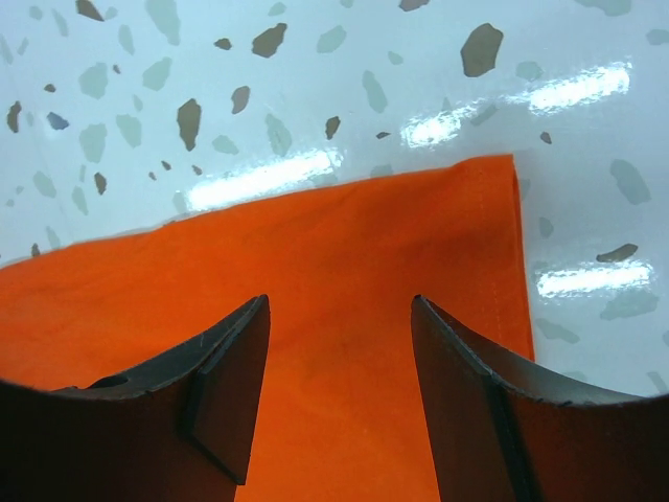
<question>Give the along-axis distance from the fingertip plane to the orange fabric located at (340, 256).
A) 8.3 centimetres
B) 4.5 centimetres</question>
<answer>B</answer>
